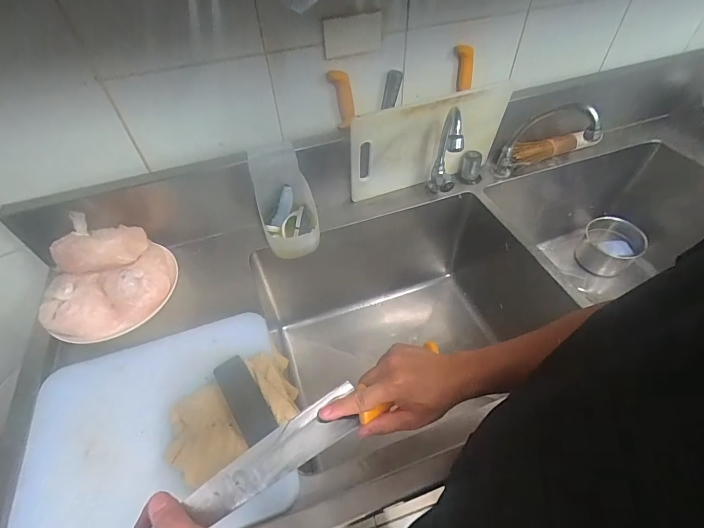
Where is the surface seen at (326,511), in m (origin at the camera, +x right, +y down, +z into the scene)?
(-0.035, 0.340, 0.489)

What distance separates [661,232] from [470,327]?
63.5 centimetres

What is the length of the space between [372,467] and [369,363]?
0.532 m

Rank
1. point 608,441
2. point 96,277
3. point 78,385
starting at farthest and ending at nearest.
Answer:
point 96,277 → point 78,385 → point 608,441

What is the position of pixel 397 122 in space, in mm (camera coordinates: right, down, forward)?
(99, -307, 774)

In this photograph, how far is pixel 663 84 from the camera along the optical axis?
100.4cm

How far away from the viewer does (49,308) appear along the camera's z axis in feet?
2.150

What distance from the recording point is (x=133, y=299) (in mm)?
680

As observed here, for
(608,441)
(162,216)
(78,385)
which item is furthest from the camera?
(162,216)

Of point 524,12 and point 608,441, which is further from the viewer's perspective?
point 524,12

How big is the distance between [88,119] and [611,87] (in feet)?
4.063

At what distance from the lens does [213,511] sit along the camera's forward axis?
1.031ft

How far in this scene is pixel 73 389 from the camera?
1.984 ft

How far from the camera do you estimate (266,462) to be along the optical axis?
34.9 cm

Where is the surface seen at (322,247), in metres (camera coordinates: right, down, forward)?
(-0.082, -0.045, 1.005)

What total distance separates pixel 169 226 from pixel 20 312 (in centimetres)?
41.6

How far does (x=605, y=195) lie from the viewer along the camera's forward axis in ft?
3.902

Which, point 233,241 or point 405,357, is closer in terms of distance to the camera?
point 405,357

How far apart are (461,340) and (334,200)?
594mm

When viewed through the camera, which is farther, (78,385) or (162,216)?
(162,216)

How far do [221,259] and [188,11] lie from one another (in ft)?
1.634

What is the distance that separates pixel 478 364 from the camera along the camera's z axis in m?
0.425

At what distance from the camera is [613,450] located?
0.406m
